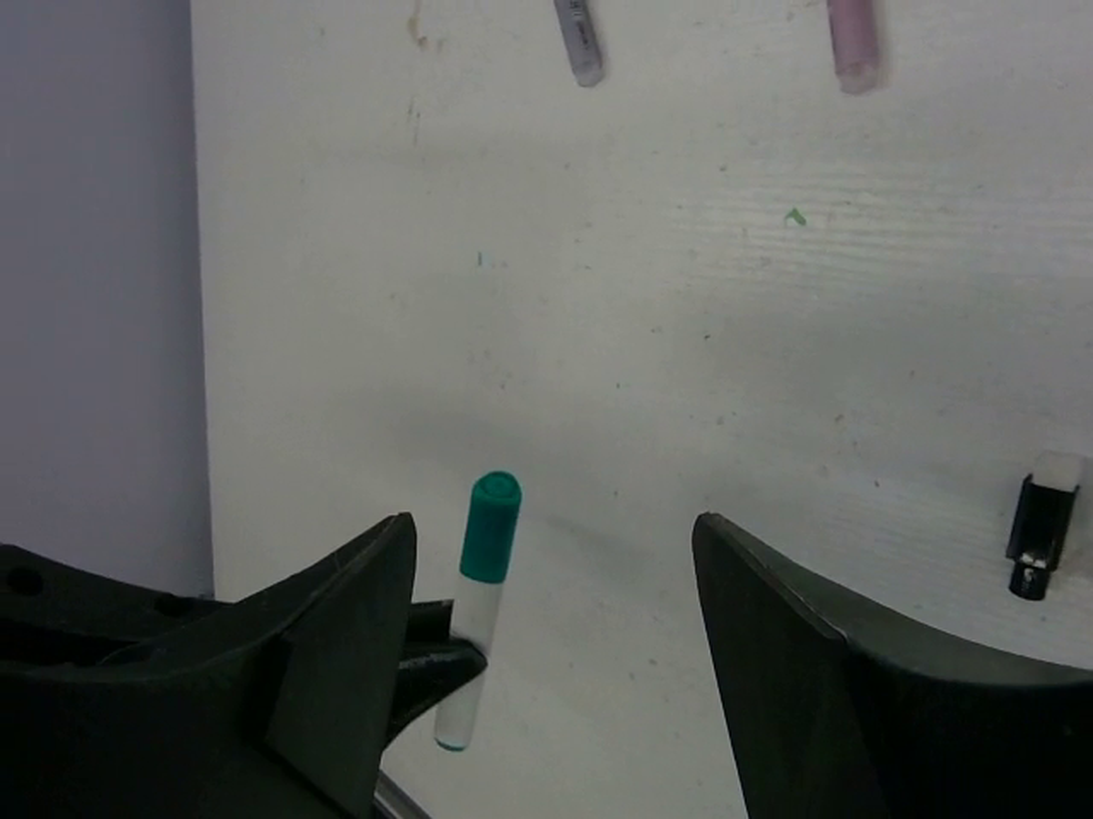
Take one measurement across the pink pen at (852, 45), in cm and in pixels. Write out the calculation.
True size ≈ 1.3 cm
Edges: (834, 48), (878, 42)
Apparent size = √((878 - 834)² + (48 - 42)²) = 44 px
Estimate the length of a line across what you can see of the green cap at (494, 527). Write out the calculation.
True size ≈ 1.2 cm
Edges: (468, 522), (515, 531)
Apparent size = √((515 - 468)² + (531 - 522)²) = 48 px
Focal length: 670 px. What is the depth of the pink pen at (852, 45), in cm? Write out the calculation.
Depth = focal length · true size / apparent size = 670 · 1.3 / 44 = 19.8 cm
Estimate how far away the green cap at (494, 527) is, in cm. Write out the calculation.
Depth = focal length · true size / apparent size = 670 · 1.2 / 48 = 16.8 cm
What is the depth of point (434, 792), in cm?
42.0
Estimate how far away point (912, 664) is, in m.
0.07
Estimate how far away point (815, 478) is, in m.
0.23
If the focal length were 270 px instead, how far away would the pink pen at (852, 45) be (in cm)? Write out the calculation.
Depth = focal length · true size / apparent size = 270 · 1.3 / 44 = 8.0 cm
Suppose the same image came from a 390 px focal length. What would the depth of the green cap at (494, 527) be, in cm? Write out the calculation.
Depth = focal length · true size / apparent size = 390 · 1.2 / 48 = 9.8 cm
